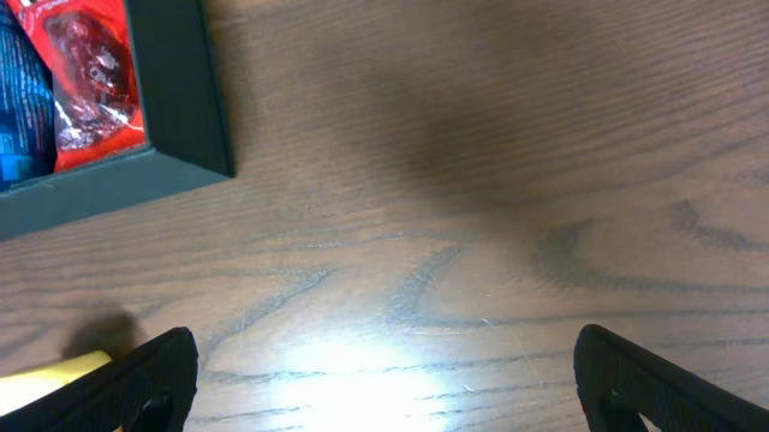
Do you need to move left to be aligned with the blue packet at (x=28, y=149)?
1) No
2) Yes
2

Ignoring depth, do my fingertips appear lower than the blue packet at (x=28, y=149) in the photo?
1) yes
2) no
1

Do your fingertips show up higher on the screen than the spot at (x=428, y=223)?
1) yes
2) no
2

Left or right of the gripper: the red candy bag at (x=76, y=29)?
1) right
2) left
2

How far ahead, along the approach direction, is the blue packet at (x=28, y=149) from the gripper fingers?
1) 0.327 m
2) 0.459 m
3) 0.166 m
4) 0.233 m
3

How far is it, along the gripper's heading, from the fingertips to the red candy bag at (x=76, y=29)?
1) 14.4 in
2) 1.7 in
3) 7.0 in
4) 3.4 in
3

